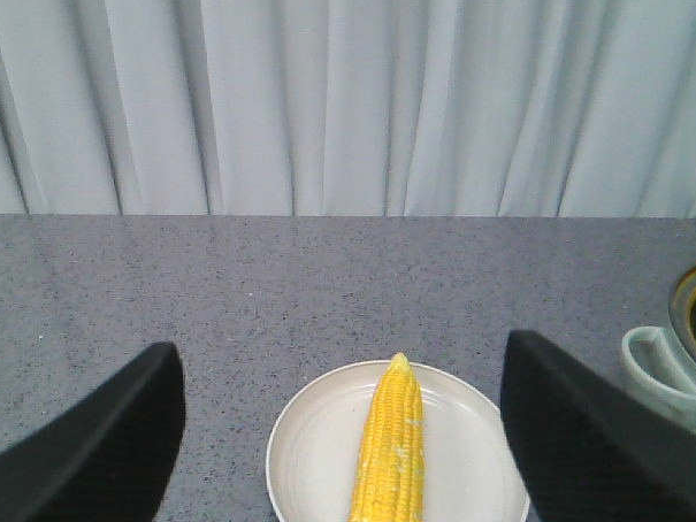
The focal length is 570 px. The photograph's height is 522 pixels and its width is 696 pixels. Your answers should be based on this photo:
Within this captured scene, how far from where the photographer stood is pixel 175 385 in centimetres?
11.3

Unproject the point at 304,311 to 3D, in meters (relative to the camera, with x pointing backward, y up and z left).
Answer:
(-0.624, -0.054, 0.048)

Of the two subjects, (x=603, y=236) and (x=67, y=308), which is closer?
(x=67, y=308)

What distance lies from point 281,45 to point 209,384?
401 millimetres

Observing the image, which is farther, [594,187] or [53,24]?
[594,187]

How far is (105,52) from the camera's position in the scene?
0.683m

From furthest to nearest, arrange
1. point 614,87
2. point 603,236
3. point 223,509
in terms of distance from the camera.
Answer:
1. point 603,236
2. point 614,87
3. point 223,509

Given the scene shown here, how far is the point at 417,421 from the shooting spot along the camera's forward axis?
1.454 ft

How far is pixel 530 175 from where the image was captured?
2.492 ft

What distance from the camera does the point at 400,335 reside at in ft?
1.947

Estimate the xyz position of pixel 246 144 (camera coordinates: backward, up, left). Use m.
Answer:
(-0.734, 0.151, 0.131)

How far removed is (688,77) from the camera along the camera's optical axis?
69.9cm

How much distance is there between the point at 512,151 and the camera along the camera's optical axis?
2.451ft

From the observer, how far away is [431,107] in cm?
70.2

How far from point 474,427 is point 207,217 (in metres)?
0.472

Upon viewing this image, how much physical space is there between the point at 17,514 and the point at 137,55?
69.0 centimetres

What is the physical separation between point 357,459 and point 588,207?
20.36 inches

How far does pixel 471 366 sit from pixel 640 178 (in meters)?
0.400

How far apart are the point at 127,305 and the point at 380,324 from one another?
10.94 inches

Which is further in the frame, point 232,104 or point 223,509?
point 232,104

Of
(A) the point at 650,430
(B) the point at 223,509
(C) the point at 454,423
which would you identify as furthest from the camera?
(C) the point at 454,423

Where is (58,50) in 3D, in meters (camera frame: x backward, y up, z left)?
(-0.667, 0.250, 0.343)

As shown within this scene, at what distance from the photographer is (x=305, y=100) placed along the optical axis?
2.356ft
